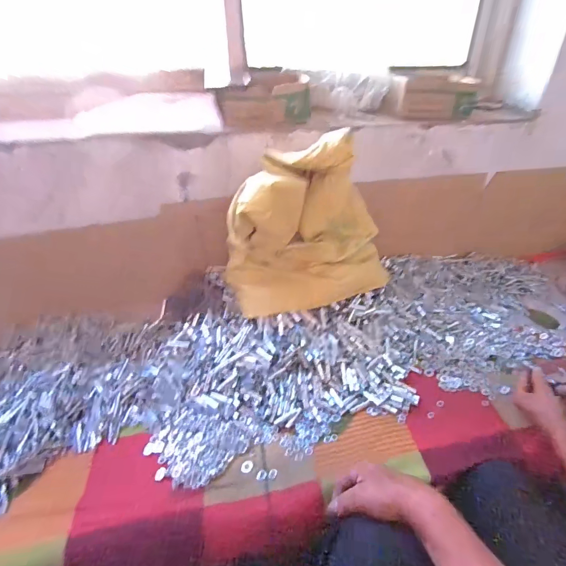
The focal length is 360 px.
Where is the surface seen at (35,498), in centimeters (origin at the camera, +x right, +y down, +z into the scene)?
(-37.2, 32.6, 58.0)

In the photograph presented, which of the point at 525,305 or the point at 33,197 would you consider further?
the point at 525,305

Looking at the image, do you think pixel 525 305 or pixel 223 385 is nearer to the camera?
pixel 223 385

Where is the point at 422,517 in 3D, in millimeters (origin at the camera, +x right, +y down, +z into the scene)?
(166, 277, 426)

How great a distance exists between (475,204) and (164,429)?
3.034ft

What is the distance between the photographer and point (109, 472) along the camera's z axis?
60.6 centimetres

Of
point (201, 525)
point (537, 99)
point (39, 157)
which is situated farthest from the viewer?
point (537, 99)

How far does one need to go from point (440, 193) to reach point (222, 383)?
75.4 cm

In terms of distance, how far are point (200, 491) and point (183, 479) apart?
0.03 m

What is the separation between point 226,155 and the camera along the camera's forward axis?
73.0 cm

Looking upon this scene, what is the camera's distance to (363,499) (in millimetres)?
475

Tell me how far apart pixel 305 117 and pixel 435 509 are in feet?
2.39

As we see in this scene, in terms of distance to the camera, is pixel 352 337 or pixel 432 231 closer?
pixel 352 337

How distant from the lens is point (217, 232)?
2.724ft

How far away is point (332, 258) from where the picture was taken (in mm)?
780

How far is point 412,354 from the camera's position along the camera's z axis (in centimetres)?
76.2

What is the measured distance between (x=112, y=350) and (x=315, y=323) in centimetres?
44.6

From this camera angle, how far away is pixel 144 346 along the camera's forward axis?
0.81 metres

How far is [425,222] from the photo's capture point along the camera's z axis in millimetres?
1043

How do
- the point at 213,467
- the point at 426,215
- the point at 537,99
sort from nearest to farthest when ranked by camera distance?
the point at 213,467
the point at 537,99
the point at 426,215

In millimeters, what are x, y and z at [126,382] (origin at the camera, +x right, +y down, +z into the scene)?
(-292, 187, 707)

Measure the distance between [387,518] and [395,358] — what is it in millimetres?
340

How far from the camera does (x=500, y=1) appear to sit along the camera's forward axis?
33.87 inches
